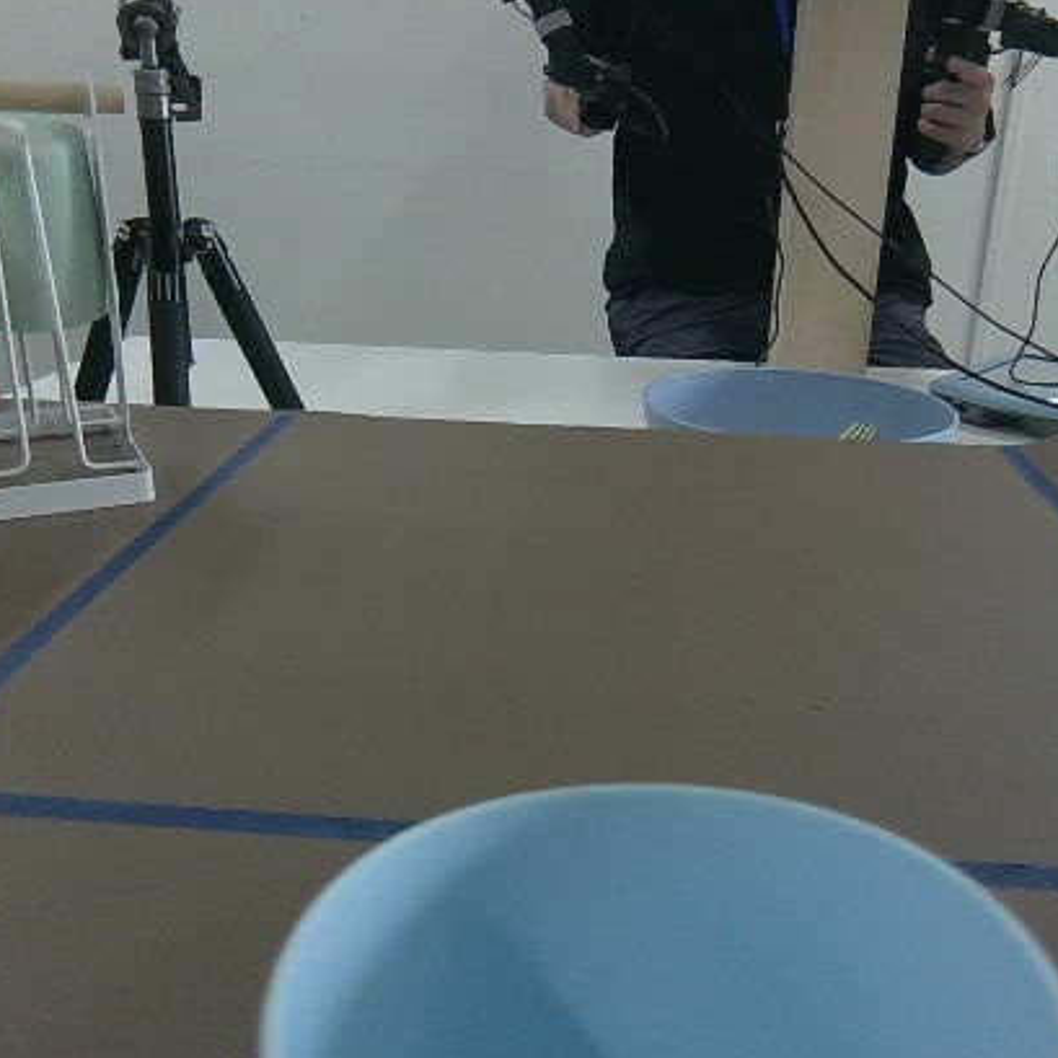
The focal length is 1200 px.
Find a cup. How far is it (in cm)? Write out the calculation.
Location: (27, 153)
Opposite edges: (19, 114), (32, 328)
Apparent span = sqrt((32 - 19)^2 + (328 - 114)^2) = 214 px
Real span ≈ 8.9 cm
Distance = focal length * real span / apparent span = 1200 * 8.9 / 214 = 49.9 cm
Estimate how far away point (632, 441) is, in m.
0.650
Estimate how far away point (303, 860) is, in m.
0.295
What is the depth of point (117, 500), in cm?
53.0
